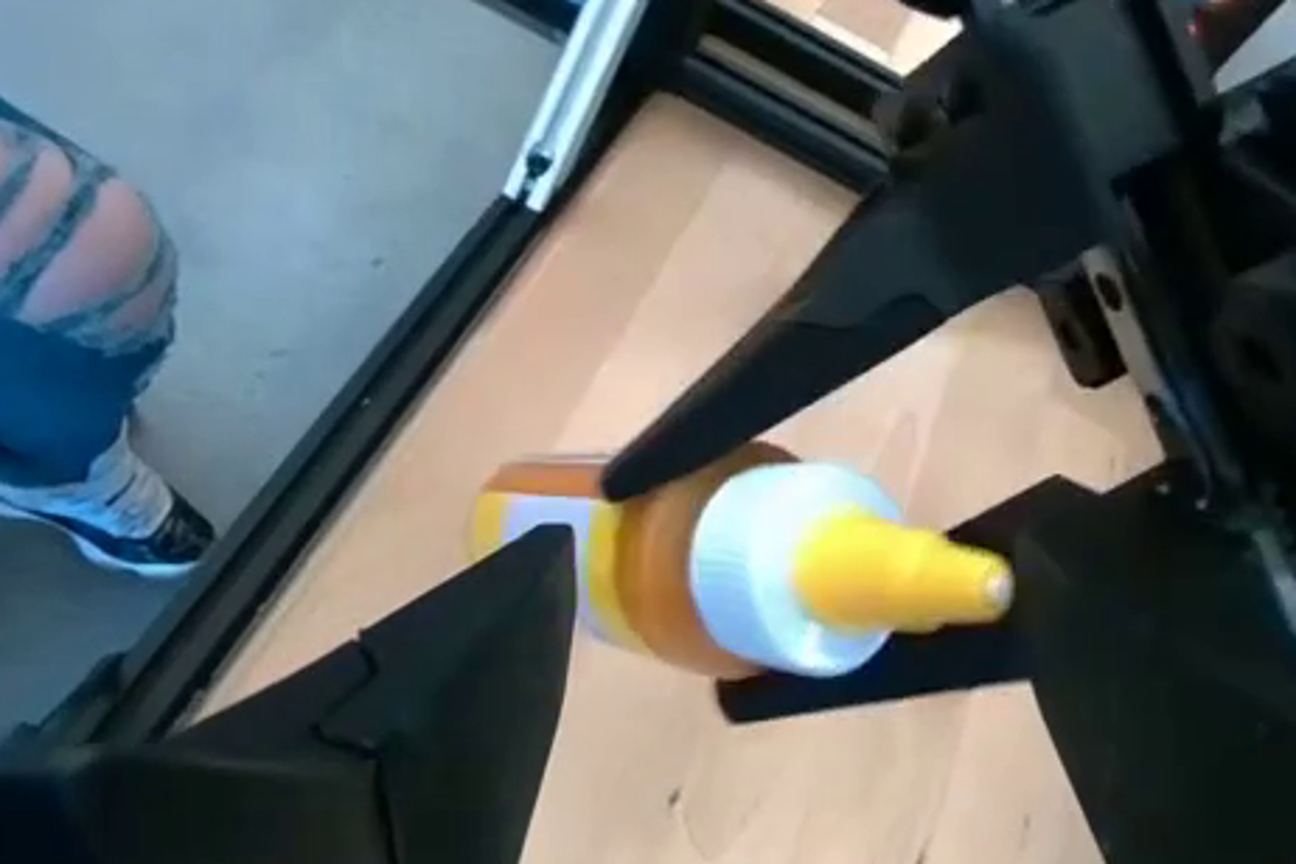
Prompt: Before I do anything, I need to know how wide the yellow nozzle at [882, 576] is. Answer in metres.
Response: Maybe 0.012 m.

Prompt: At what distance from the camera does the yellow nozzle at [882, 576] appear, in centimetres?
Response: The depth is 11.1 cm.

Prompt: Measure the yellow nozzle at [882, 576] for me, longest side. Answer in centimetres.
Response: Roughly 2.6 cm.

